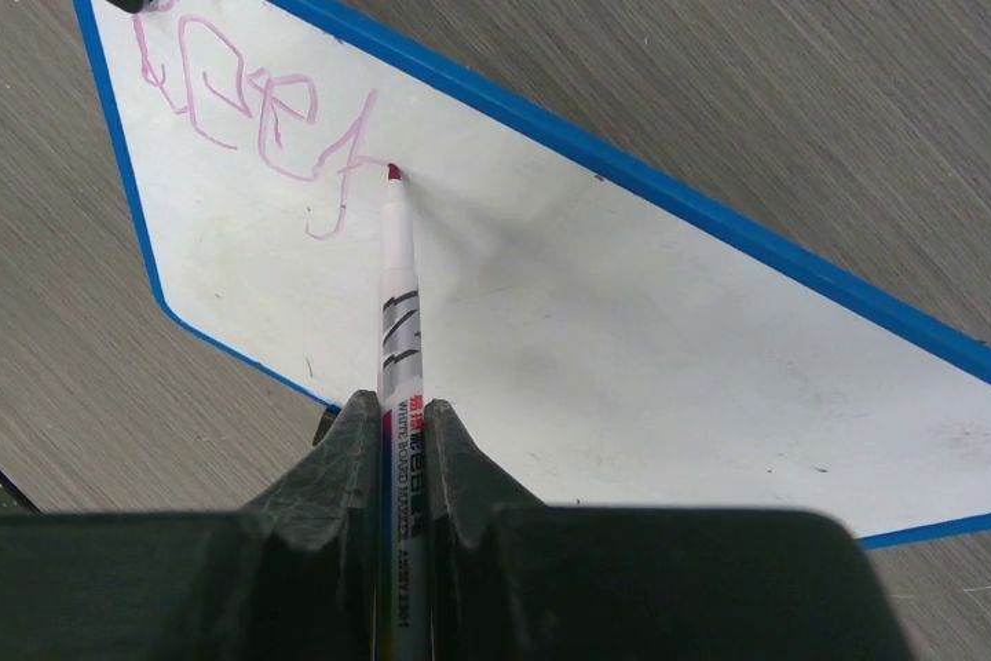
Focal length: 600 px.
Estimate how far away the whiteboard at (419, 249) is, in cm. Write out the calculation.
Physical size ≈ 29.7 cm
Opposite edges: (96, 78), (937, 523)
Apparent size = √((937 − 96)² + (523 − 78)²) = 951 px
Depth = focal length × physical size / apparent size = 600 × 29.7 / 951 = 18.7 cm
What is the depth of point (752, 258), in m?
0.140
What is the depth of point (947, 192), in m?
0.289
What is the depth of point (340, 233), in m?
0.199
